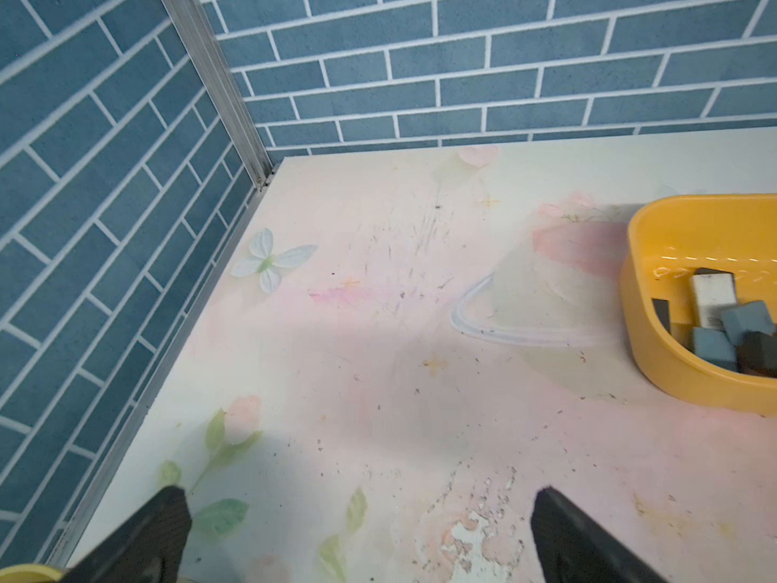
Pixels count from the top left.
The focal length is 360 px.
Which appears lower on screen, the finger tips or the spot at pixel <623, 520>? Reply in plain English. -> The spot at pixel <623, 520> is lower in the photo.
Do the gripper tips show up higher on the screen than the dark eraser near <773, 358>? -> No.
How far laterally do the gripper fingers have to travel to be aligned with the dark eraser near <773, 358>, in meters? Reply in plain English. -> Measured sideways from the fingers, the position of the dark eraser near <773, 358> is 0.284 meters right.
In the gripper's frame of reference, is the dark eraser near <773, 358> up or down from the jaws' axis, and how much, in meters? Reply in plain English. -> The up/down move of the end effector in its own frame that lines it up with the dark eraser near <773, 358> is 0.070 meters down.
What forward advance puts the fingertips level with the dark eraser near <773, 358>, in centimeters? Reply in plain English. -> In the pointing direction, the distance still to close between the jaws and the dark eraser near <773, 358> is 13.5 centimeters.
